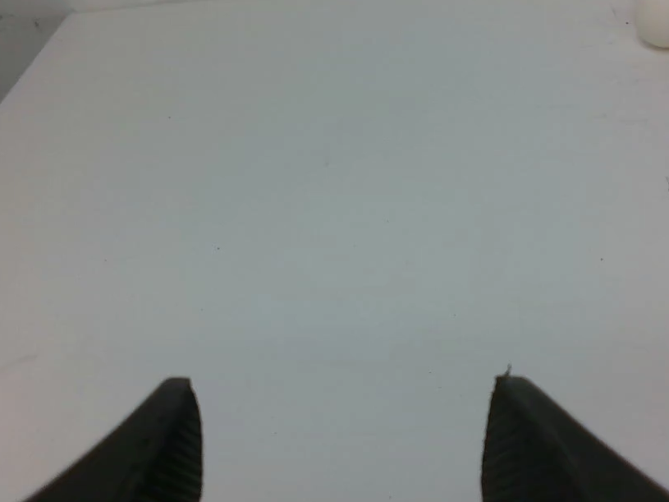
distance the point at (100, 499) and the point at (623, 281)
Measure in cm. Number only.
26.9
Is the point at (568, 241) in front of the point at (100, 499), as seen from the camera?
no
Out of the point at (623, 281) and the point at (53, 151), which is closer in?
point at (623, 281)
